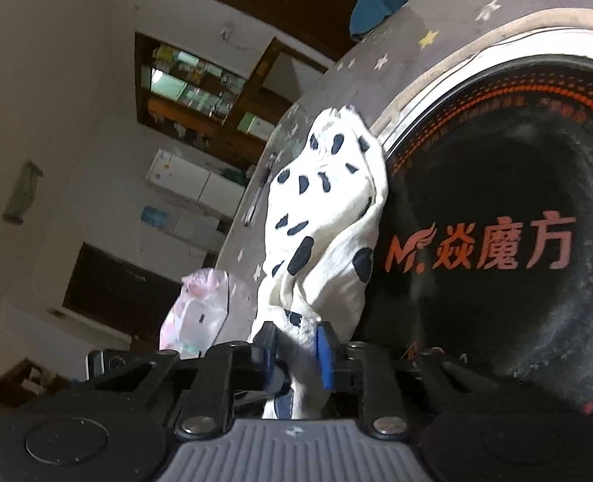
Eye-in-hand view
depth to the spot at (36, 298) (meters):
3.401
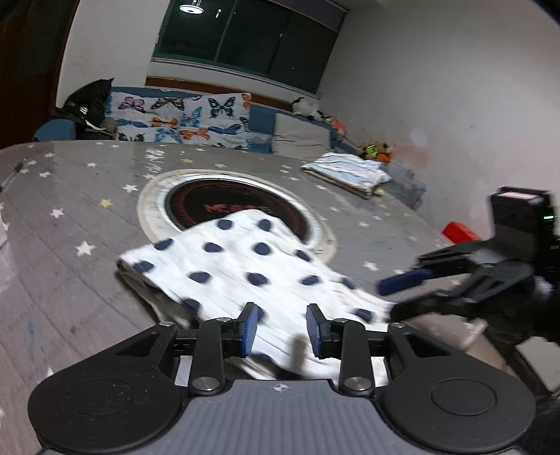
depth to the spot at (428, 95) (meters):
1.663
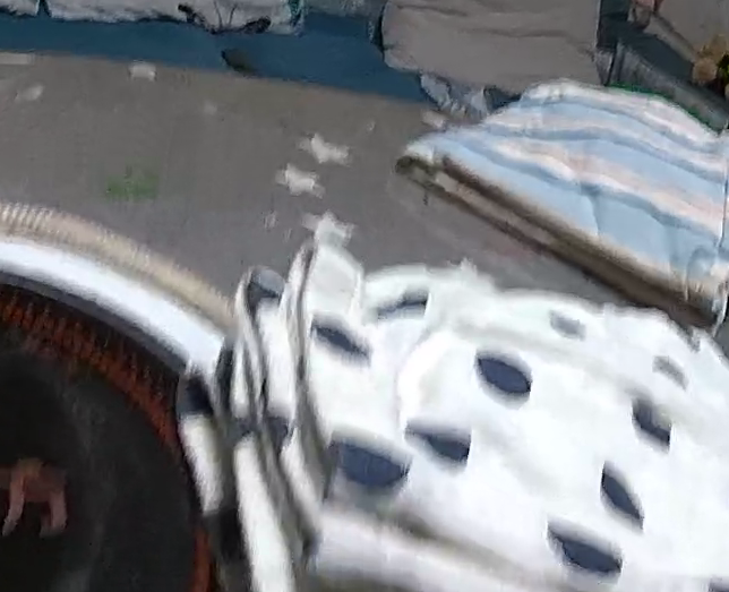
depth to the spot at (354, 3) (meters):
1.935
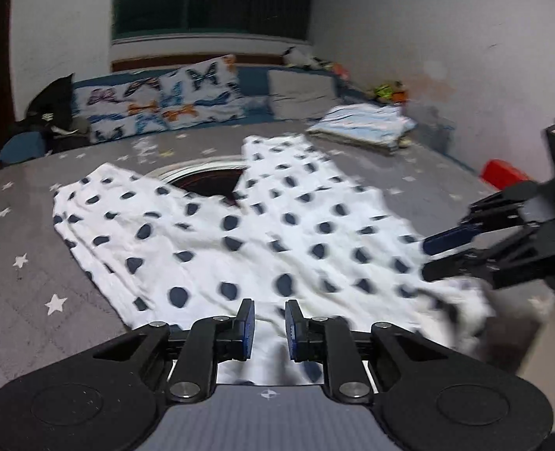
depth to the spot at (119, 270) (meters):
0.235
